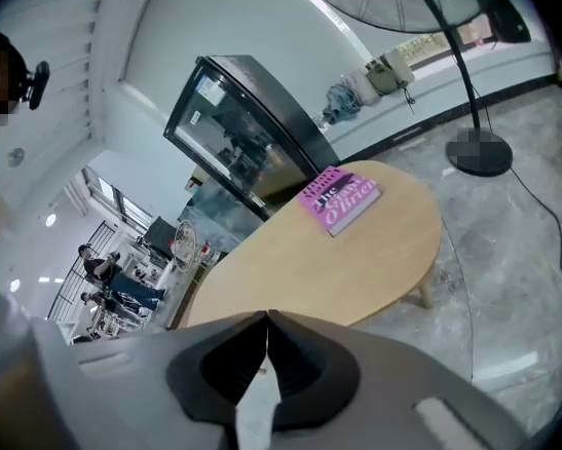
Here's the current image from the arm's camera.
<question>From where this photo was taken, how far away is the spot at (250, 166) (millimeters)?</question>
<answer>656 mm</answer>
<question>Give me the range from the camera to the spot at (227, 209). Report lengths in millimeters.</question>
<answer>1633 mm</answer>
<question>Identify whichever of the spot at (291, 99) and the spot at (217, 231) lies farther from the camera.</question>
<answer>the spot at (217, 231)</answer>
